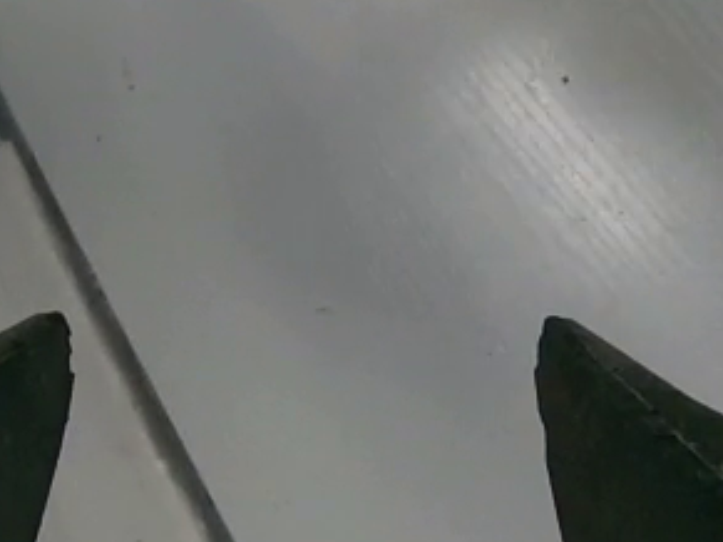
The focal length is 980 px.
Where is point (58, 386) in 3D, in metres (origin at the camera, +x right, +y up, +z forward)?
(-0.045, -0.017, 0.144)

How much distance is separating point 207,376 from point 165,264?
58mm

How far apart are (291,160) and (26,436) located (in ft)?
0.99

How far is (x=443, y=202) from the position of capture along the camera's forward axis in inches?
15.04

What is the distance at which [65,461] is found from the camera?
0.51 m

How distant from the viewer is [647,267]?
33.9 centimetres

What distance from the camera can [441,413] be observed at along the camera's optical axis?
390 millimetres

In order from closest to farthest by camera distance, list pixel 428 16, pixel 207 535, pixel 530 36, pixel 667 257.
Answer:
pixel 667 257
pixel 530 36
pixel 428 16
pixel 207 535

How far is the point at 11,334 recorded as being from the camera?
13.2 cm

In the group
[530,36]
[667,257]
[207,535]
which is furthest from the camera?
[207,535]

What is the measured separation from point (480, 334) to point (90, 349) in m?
0.22

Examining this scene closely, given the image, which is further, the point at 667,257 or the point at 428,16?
the point at 428,16

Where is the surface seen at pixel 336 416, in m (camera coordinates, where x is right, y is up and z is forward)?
(-0.011, -0.061, 0.418)

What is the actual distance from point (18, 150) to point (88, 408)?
0.15 metres

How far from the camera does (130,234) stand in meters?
0.48

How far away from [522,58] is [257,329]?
17.0 cm

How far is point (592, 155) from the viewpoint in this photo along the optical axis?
34.7 centimetres

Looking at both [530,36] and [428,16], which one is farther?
[428,16]

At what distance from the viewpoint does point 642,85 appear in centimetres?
33.5

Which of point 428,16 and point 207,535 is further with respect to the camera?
point 207,535

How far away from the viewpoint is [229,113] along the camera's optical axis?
44.0 cm

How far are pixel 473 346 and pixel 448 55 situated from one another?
113 mm

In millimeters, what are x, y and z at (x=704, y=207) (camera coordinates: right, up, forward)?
(114, 21, 327)
